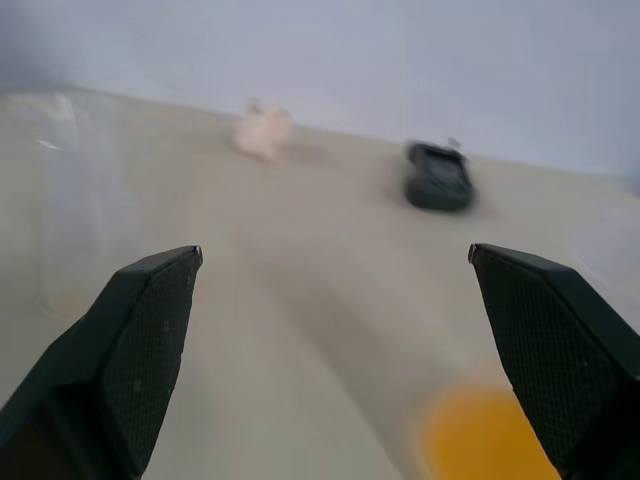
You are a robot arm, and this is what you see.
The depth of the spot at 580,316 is 6.4 cm.
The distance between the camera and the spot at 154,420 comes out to 7.1 cm.
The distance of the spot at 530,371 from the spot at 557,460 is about 1.5 cm.
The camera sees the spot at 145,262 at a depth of 8.2 cm.
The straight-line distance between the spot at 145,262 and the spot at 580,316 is 8.1 cm.
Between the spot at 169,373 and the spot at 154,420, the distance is 1.0 cm.
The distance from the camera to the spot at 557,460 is 6.7 cm.
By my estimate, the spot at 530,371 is 7.4 cm from the camera.
